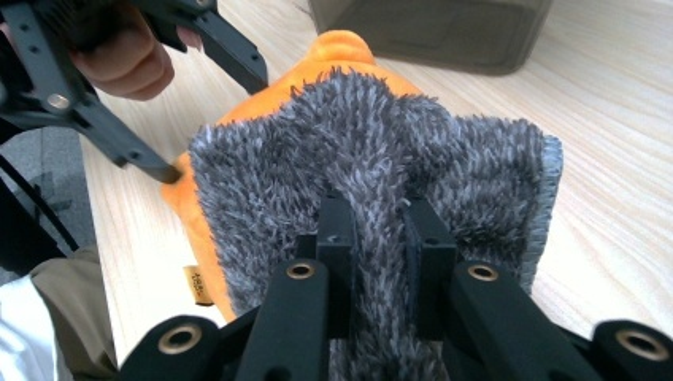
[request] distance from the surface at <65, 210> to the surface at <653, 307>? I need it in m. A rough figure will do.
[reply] 1.48 m
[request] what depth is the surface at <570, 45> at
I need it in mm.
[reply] 299 mm
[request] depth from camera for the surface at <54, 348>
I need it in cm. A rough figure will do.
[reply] 27 cm
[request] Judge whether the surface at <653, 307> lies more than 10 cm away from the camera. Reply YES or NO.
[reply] YES
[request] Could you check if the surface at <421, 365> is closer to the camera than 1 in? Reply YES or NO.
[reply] NO
